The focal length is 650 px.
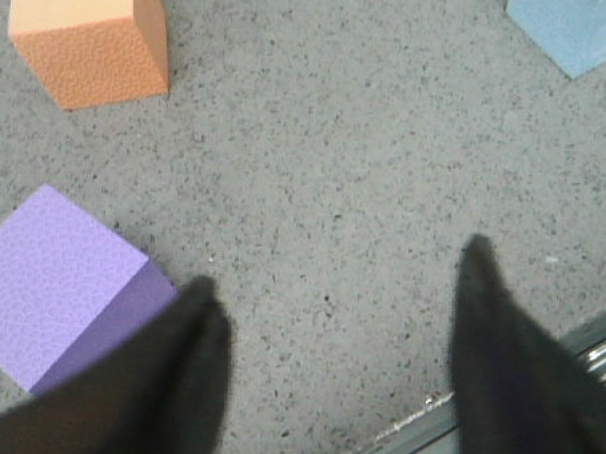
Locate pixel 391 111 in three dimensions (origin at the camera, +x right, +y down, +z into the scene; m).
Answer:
(0.047, -0.061, 0.343)

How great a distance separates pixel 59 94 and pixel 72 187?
2.05 inches

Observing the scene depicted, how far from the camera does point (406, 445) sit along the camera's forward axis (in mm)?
277

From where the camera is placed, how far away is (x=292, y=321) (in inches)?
11.78

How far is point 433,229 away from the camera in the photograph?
0.310m

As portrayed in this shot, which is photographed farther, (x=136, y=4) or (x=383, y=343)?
(x=136, y=4)

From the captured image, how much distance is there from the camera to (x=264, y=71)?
366 mm

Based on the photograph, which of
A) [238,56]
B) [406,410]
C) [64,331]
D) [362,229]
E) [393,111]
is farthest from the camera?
[238,56]

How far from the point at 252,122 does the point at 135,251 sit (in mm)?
120

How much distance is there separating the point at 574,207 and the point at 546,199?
1.3 centimetres

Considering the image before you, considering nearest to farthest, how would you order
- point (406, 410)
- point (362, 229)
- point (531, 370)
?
1. point (531, 370)
2. point (406, 410)
3. point (362, 229)

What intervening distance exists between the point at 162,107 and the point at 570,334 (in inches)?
9.34

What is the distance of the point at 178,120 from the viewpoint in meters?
0.357

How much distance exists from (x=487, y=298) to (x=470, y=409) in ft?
0.059

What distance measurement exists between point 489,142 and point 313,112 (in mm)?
94

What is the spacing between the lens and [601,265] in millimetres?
292

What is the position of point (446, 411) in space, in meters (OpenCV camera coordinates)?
(0.060, 0.076, 0.276)

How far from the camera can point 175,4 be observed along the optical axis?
398mm

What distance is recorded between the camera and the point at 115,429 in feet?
0.247

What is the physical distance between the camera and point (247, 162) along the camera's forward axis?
340 millimetres

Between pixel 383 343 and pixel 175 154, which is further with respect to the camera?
pixel 175 154

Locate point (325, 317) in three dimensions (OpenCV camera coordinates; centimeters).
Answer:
(1.0, 4.0, 29.8)

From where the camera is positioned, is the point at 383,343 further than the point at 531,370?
Yes
